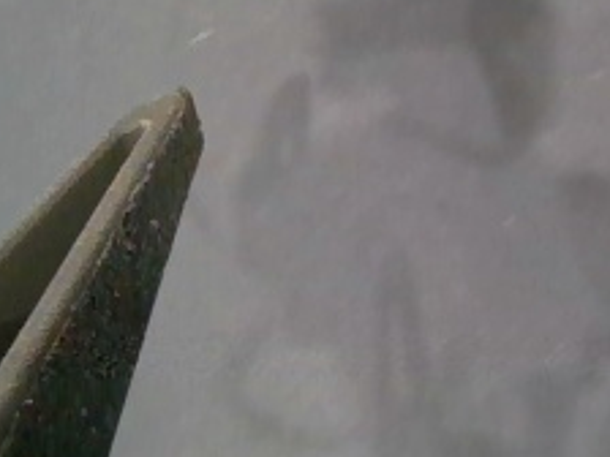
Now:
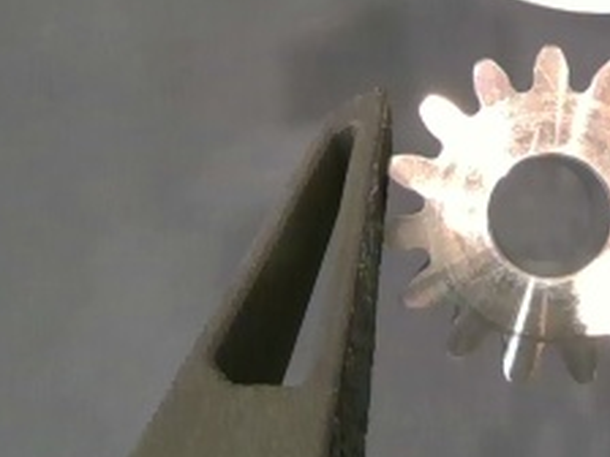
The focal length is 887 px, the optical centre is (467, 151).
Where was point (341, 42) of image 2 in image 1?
out of view
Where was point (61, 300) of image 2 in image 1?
[493, 6]
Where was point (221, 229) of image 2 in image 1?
out of view
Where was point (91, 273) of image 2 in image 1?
out of view
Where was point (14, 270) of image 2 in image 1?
out of view
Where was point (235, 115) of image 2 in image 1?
out of view
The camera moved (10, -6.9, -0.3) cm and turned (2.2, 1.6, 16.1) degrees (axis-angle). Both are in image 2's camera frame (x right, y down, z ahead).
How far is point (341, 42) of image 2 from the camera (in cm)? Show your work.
Same point in image 1: out of view, so can't triangulate
Estimated depth ≈ 23.7 cm
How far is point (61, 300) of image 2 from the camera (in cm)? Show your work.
Same point in image 1: (493, 6)
Lens distortion: small
Without the rotation = (493, 6) rotated by (-2.2, -1.6, -16.1) degrees = (432, 42)
Disparity in x = 432 − 61 = 371 px
Pixels from centre = 432 − 467 = -35 px
Depth = (focal length × move right − pixels from centre × move ahead) / disparity = (887 × 10 − (-35) × (-0.3)) / 371 = (8870 − 10.5) / 371 = 8859.5 / 371 = 23.9 cm
